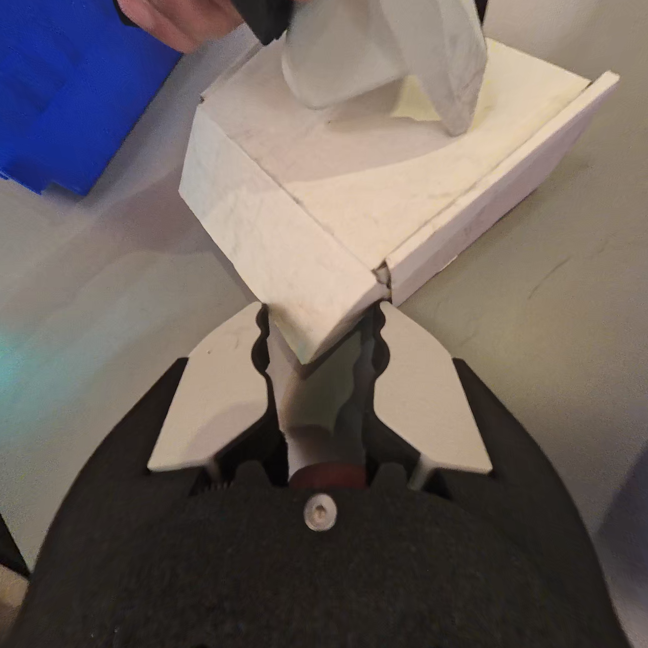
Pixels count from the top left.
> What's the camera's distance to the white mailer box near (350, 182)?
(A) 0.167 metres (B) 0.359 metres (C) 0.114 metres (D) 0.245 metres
C
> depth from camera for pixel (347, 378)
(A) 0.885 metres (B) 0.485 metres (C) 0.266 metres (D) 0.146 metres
D
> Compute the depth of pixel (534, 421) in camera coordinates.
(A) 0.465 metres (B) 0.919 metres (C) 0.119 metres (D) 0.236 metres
C
